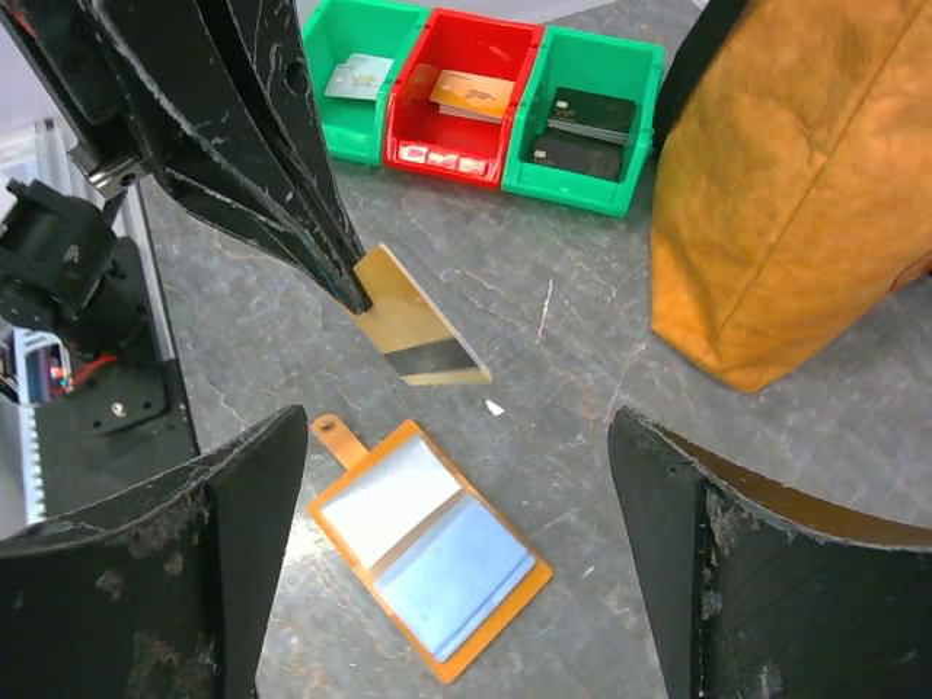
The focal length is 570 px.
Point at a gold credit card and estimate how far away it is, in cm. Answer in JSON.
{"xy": [402, 324], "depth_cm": 20.3}
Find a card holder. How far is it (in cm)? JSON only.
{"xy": [447, 568], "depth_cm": 40.3}
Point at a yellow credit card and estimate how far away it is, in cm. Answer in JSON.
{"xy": [460, 91], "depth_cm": 62.2}
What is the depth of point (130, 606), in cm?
7.0
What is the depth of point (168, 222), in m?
0.56
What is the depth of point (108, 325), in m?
0.46
